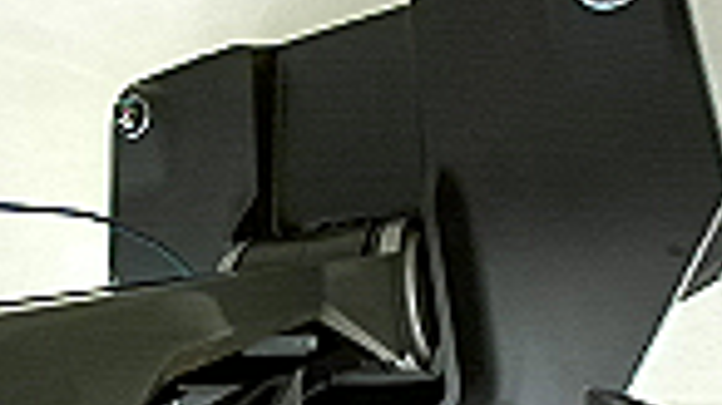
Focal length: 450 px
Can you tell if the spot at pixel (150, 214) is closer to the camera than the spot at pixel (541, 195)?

no

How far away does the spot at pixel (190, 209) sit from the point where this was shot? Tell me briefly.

Around 530 millimeters.

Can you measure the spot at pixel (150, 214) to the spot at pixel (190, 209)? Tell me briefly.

approx 63 millimeters

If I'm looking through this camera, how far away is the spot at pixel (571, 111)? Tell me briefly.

Looks like 389 millimeters.

